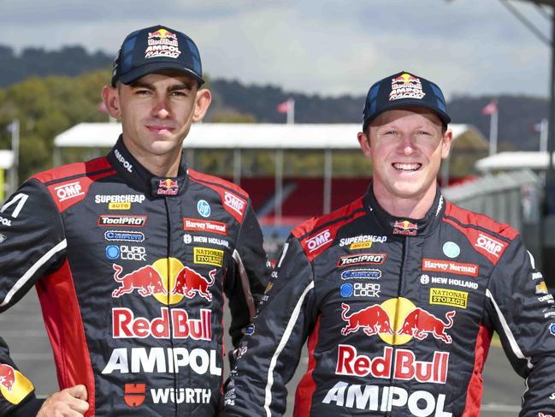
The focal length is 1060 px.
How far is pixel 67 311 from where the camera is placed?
384 centimetres

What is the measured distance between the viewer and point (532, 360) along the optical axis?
3.60 meters

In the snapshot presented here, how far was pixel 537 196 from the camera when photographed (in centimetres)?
2561

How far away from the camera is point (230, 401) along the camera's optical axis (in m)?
3.63

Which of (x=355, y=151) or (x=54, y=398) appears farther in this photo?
(x=355, y=151)

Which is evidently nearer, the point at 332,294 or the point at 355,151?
the point at 332,294

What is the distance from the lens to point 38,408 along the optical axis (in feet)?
12.1

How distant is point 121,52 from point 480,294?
62.7 inches

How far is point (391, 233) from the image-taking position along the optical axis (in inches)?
148

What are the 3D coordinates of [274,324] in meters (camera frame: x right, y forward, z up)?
(-0.01, 3.67, -0.40)

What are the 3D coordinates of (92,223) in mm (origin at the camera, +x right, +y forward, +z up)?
(-676, 3893, -56)

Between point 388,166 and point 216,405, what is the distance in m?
1.10

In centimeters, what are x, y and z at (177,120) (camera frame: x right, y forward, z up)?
(-37, 397, 33)

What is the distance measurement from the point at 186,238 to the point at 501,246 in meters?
1.16

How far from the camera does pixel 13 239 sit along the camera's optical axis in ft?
12.2

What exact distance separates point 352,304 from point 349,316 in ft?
0.14

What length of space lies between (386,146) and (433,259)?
43cm

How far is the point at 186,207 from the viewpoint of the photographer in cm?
404

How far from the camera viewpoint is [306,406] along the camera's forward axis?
3711mm

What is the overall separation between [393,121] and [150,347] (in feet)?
3.88
